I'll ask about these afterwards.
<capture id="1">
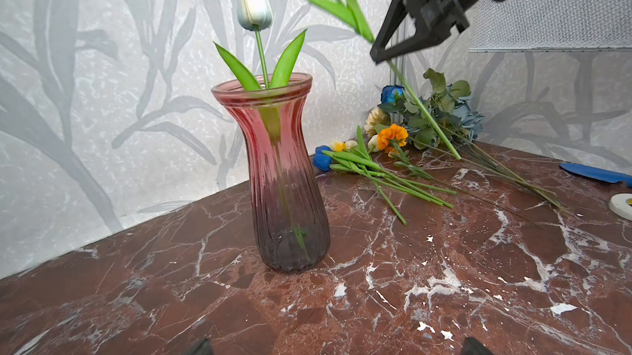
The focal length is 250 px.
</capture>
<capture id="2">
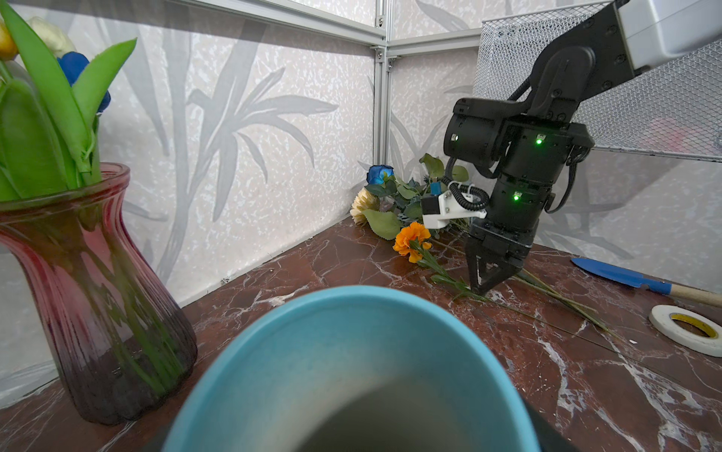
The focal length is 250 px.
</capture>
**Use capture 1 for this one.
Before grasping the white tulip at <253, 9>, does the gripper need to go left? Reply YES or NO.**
YES.

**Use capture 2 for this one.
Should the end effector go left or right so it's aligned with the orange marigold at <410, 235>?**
Going by the photo, right.

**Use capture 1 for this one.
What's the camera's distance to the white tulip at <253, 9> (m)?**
Estimated at 0.250 m.

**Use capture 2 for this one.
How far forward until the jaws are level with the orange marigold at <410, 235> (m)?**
0.349 m more.

